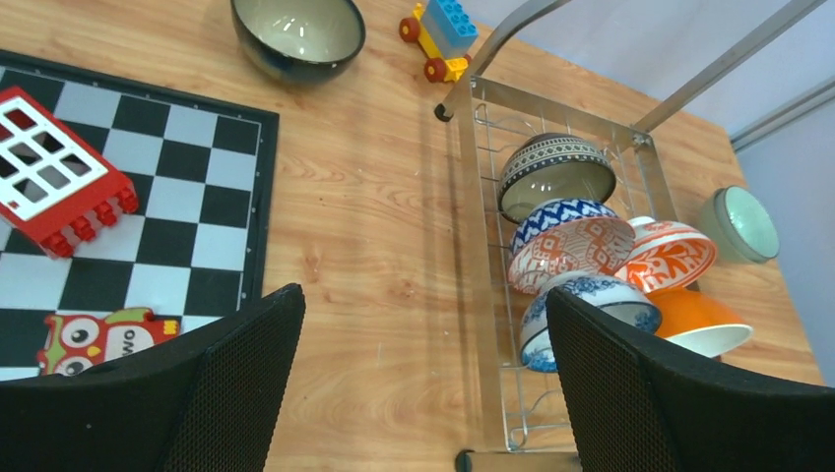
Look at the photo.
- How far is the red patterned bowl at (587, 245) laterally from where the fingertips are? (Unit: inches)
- 6.3 in to the right.
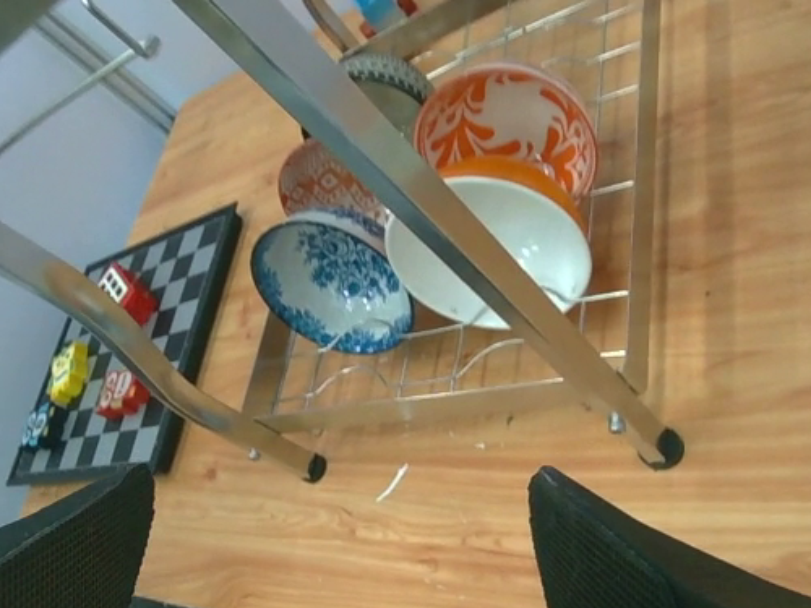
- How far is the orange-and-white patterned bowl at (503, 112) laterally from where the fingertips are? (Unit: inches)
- 3.7 in to the right.
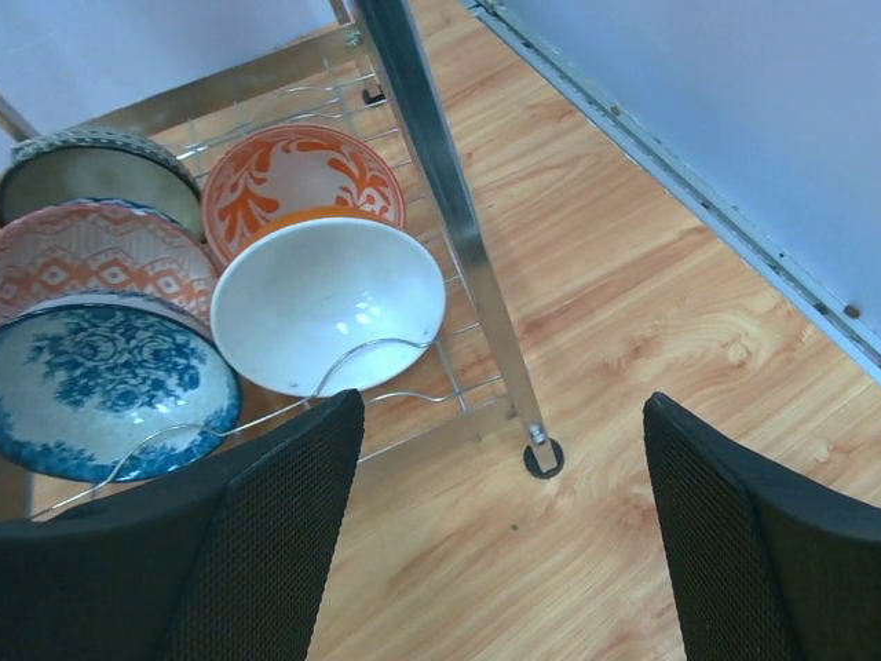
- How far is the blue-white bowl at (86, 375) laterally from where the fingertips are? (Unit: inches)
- 9.2 in to the left.
